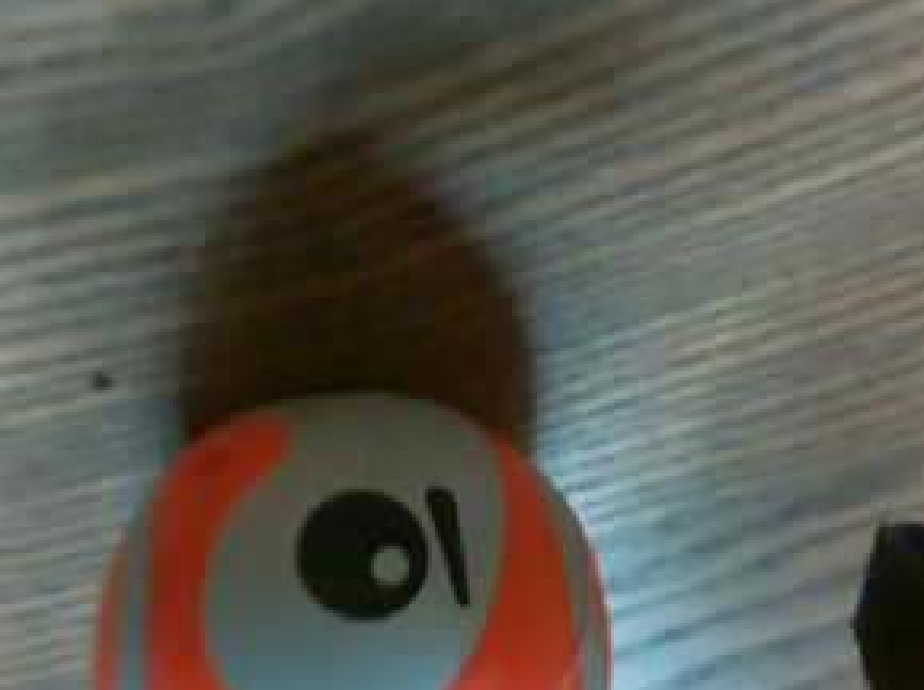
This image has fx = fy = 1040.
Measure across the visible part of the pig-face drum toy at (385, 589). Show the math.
Real size ≈ 5.2 cm
Edge pixels: (107, 589), (599, 589)
Apparent size = 599 − 107 = 492 px
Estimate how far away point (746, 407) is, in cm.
14.6
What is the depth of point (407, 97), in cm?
13.4
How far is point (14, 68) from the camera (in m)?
0.133
